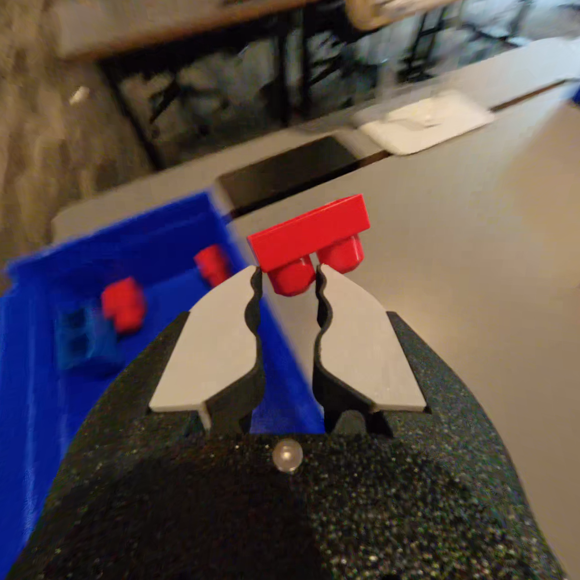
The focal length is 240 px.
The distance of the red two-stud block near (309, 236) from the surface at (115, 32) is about 1.62 m.
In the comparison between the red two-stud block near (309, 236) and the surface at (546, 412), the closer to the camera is the red two-stud block near (309, 236).
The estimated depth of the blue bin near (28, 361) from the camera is 0.21 m.
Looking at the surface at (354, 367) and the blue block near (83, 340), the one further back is the blue block near (83, 340).
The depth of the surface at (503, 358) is 0.27 m.
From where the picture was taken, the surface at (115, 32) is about 1.05 m away.
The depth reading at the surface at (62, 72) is 2.57 m.
